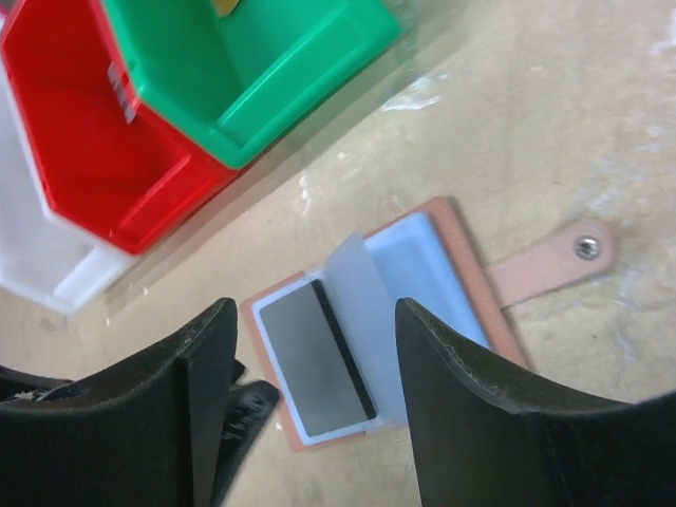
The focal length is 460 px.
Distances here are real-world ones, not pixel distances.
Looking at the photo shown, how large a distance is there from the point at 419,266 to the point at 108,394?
18.8cm

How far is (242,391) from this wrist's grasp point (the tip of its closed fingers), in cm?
5.7

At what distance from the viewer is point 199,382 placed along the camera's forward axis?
10.0 cm

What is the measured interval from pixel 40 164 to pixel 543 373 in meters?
0.329

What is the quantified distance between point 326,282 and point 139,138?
0.202 metres

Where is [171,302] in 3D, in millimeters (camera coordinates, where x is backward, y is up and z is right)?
(-361, -39, -133)

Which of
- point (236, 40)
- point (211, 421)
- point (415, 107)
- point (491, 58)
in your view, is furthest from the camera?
point (236, 40)

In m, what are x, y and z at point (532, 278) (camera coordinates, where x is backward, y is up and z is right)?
(-0.214, -0.012, 0.089)

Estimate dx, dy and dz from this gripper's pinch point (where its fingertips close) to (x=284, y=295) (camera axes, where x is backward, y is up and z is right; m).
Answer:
(-0.142, -0.009, -0.027)

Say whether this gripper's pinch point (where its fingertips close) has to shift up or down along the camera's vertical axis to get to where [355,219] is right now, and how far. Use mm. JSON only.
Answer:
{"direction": "up", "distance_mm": 37}

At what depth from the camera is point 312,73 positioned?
0.733ft

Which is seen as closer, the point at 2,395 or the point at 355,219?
the point at 2,395

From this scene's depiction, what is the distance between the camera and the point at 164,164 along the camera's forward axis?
13.68 inches

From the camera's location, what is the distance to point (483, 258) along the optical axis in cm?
22.5

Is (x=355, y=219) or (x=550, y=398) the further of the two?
(x=355, y=219)

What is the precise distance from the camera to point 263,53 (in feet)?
0.920

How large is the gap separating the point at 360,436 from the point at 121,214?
22.4cm

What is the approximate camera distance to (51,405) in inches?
2.40

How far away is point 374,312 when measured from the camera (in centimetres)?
25.9

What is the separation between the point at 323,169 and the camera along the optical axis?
0.888 ft

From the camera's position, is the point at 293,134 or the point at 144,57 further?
the point at 293,134

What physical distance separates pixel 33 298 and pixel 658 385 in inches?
16.89

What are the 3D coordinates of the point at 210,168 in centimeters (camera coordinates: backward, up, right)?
(-26.8, 5.0, -7.5)

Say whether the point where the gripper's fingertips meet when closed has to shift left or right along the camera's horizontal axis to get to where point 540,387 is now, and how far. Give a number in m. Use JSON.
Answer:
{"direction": "right", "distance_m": 0.042}

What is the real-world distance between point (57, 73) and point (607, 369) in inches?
15.73

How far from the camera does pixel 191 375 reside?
0.307ft

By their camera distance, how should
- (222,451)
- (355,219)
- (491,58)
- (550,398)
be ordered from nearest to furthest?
(550,398), (222,451), (491,58), (355,219)
